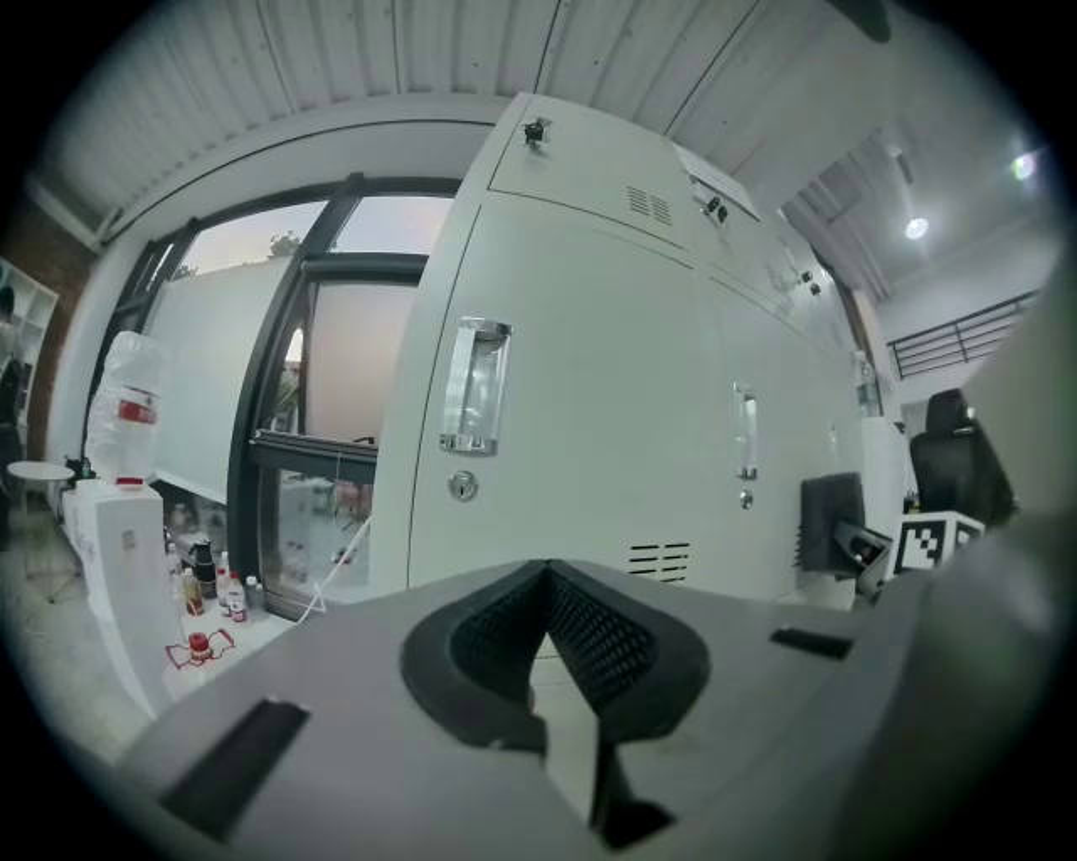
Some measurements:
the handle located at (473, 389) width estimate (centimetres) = 4.1
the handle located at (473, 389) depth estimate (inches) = 7.4
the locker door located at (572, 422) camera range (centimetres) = 20.1
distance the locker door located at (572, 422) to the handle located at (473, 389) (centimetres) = 8.2
